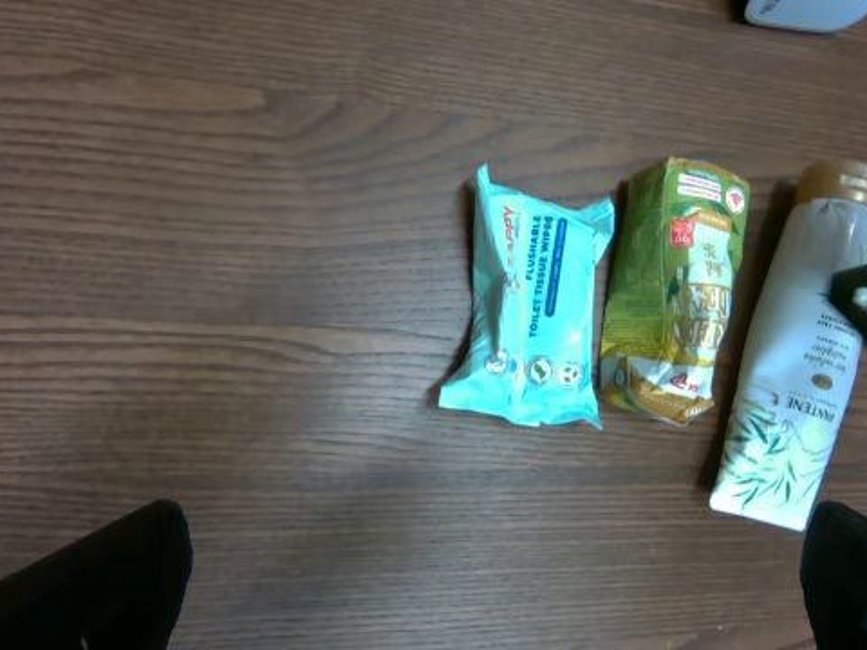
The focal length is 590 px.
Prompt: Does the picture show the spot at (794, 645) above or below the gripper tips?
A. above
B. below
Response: B

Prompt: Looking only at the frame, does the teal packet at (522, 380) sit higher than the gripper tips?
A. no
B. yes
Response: B

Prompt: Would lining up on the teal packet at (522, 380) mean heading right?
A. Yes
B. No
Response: A

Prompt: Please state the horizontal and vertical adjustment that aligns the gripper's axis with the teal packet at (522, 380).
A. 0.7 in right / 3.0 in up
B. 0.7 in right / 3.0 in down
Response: B

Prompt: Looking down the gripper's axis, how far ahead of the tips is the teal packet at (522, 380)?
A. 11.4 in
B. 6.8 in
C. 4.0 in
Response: B

